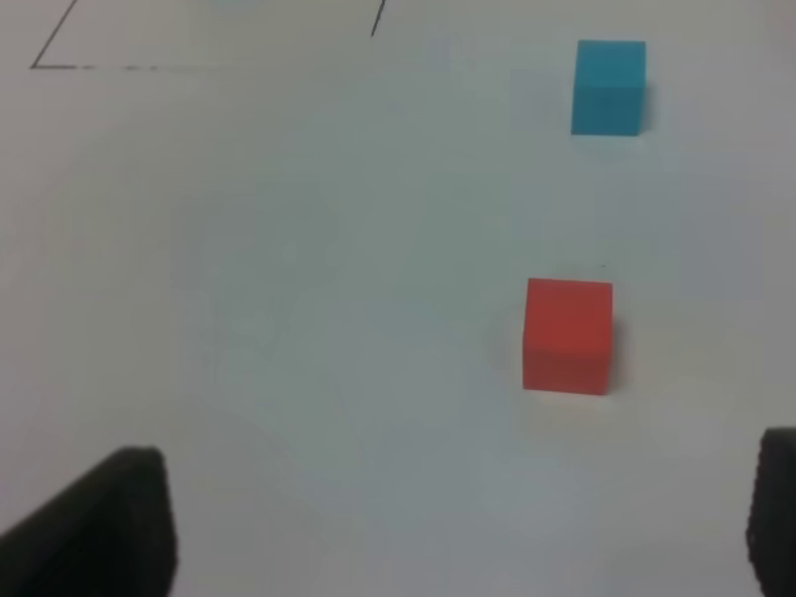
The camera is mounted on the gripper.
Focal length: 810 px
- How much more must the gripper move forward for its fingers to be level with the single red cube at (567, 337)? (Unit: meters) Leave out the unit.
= 0.230
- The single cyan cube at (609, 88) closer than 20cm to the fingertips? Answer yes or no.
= no
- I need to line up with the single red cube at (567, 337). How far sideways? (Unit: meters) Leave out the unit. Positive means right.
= +0.069
